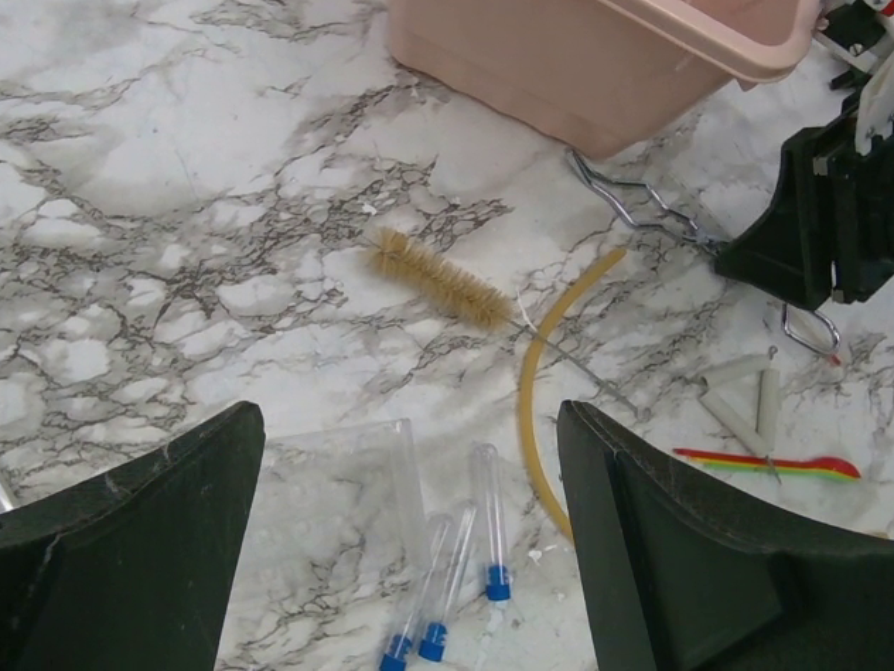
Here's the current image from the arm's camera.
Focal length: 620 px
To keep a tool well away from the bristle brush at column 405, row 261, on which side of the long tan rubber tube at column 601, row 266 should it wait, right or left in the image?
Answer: right
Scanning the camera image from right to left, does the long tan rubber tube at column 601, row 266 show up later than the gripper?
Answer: no
